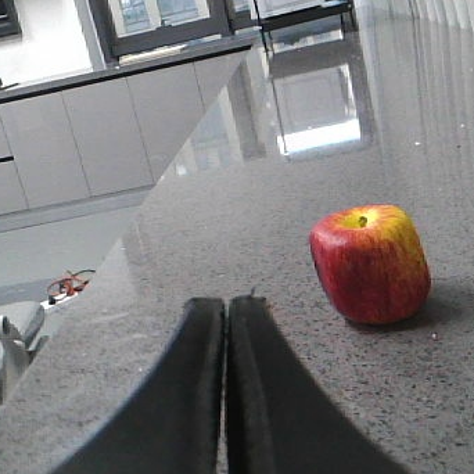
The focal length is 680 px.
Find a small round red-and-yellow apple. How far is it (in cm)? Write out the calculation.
Pixel: (369, 257)
Opposite edges: (354, 208), (388, 322)
Apparent size = √((388 - 354)² + (322 - 208)²) = 119 px
True size ≈ 7.4 cm
Depth = focal length · true size / apparent size = 680 · 7.4 / 119 = 42.3 cm
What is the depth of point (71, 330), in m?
0.526
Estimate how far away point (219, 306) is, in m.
0.118
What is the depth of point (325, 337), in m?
0.425
